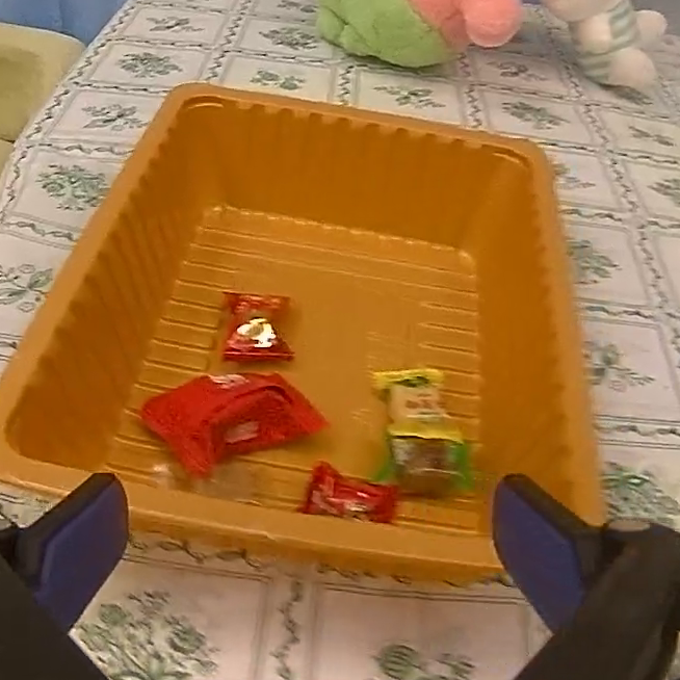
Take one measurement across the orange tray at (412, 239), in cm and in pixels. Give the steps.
Actual size ≈ 21.3 cm
Opposite edges: (52, 288), (583, 377)
Size in the image = √((583 − 52)² + (377 − 288)²) = 538 px
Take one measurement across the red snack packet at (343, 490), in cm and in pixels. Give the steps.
Actual size ≈ 3.5 cm
Opposite edges: (307, 486), (397, 498)
Size in the image = √((397 − 307)² + (498 − 486)²) = 91 px
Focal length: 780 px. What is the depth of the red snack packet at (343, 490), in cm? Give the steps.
Depth = focal length × actual size / size in the image = 780 × 3.5 / 91 = 30.0 cm
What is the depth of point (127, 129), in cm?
50.5
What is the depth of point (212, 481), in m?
0.300
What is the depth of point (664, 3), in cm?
79.5
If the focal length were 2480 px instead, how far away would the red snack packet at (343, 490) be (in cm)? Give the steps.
Depth = focal length × actual size / size in the image = 2480 × 3.5 / 91 = 95.4 cm
